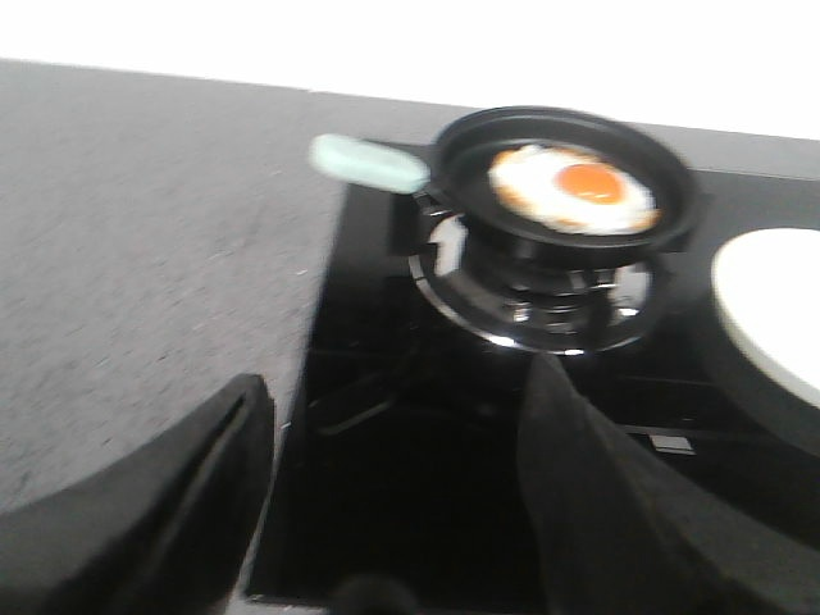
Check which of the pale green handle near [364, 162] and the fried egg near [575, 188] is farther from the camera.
The fried egg is farther.
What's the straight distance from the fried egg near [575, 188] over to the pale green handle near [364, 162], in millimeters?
Best guess: 147 mm.
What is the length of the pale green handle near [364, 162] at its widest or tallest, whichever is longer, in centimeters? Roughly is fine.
Estimated 7 cm.
